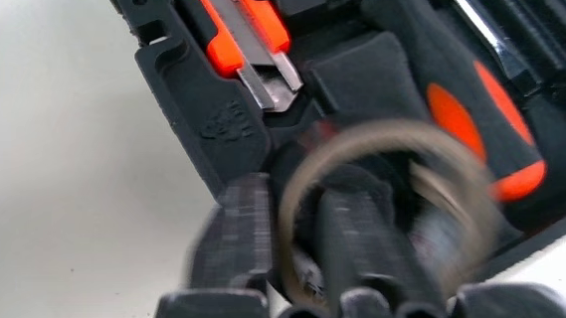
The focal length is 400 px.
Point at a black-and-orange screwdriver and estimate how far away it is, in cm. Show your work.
Pixel: (470, 104)
Endpoints: (423, 94), (475, 55)
Size in pixels = √((475 − 423)² + (94 − 55)²) = 65 px
True size ≈ 2.1 cm
Depth = focal length × true size ÷ size in pixels = 400 × 2.1 ÷ 65 = 12.9 cm
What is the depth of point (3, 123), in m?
0.136
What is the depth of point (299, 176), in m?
0.097
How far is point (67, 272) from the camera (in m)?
0.122
